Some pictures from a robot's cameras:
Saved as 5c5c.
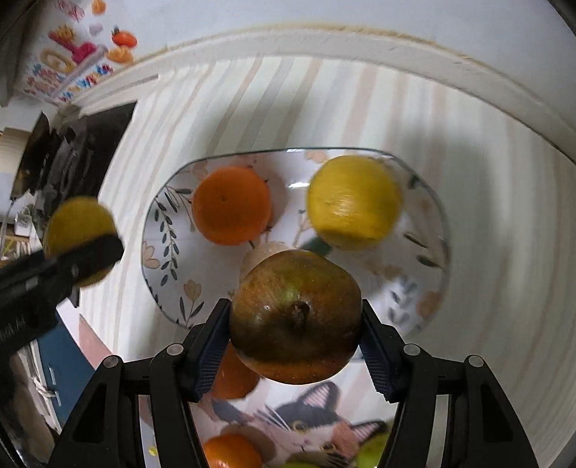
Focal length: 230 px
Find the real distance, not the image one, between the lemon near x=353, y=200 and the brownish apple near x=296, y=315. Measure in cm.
Roughly 7.2 cm.
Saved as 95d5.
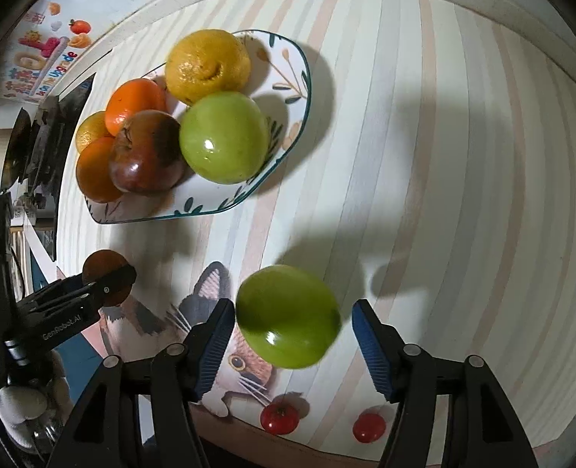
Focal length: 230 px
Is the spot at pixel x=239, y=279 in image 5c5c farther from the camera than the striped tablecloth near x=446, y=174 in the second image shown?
Yes.
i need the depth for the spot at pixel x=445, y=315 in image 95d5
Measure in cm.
Roughly 12.5 cm.
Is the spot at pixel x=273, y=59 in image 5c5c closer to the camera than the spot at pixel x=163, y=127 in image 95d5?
No.
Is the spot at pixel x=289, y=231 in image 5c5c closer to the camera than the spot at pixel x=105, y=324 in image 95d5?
Yes.
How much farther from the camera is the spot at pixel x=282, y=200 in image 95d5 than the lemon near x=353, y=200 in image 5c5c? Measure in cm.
3.2 cm.
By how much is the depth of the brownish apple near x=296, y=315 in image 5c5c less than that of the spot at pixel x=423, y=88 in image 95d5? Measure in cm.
4.2 cm.
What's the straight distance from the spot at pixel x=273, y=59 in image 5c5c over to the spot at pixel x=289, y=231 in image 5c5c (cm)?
Roughly 22.5 cm.
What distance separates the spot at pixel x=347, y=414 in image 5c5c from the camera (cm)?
Roughly 16.1 cm.
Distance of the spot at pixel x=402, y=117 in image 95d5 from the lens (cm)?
Roughly 13.2 cm.
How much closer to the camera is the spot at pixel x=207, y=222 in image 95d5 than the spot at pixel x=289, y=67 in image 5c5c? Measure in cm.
5.5 cm.
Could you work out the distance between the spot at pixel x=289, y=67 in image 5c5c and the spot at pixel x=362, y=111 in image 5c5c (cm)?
Roughly 11.2 cm.
